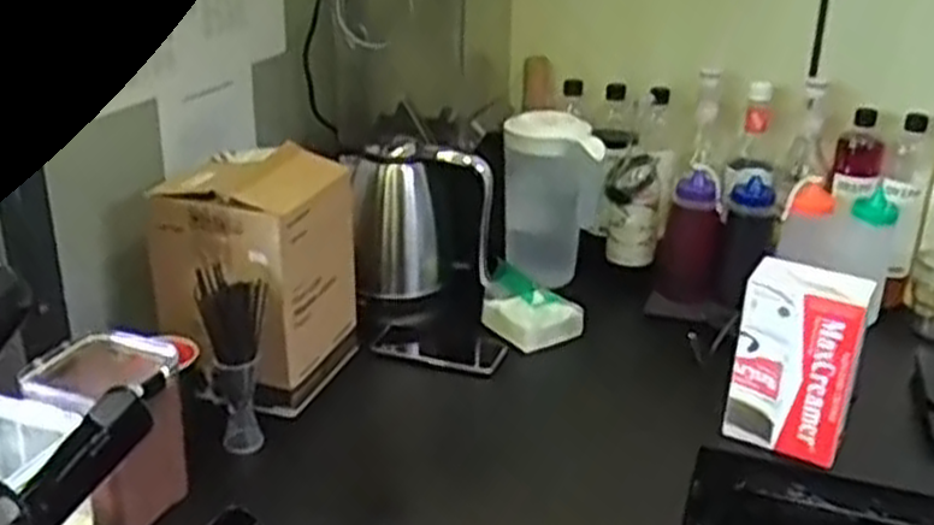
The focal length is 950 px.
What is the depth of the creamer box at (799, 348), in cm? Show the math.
Edges: (818, 267), (774, 452)
True span ≈ 20.3 cm
Span in pixels = sqrt((818 - 774)^2 + (452 - 267)^2) = 190 px
Distance from the camera = focal length * true span / span in pixels = 950 * 20.3 / 190 = 101.5 cm
